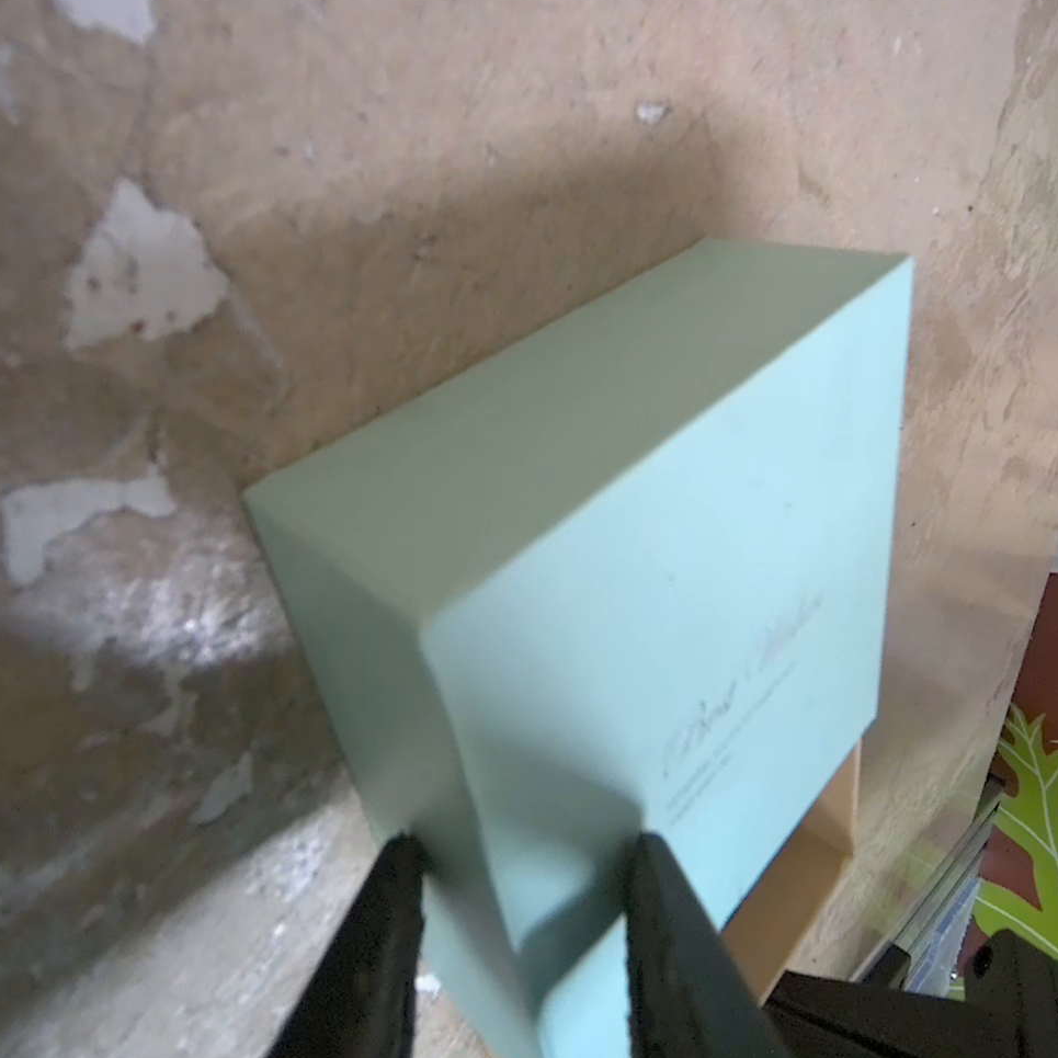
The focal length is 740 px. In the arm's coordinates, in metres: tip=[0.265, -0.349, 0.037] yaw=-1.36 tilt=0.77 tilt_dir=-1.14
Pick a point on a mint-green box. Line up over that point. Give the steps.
Mint-green box: pixel (659, 522)
Spot straight below the gripper: (529, 881)
Offset right in the picture ≈ 0.010 m
Offset up in the picture ≈ 0.047 m
Picture right, in the arm's axes = (cos(yaw), sin(yaw)) = (cos(-1.36), sin(-1.36)) = (0.209, -0.978)
Picture up, in the arm's axes = (-sin(yaw), cos(yaw)) = (0.978, 0.209)
Move = offset right · picture right + offset up · picture up = 0.010 · (0.209, -0.978) + 0.047 · (0.978, 0.209) = (0.048, 0.000) m
Target = tip + move = (0.265, -0.349) + (0.048, 0.000) = (0.313, -0.349) m
Length of the move = √(0.048² + 0.000²) = 0.048 m
Lined up before the move (within 0.02 m)? 0.048 ≥ 0.02, so no
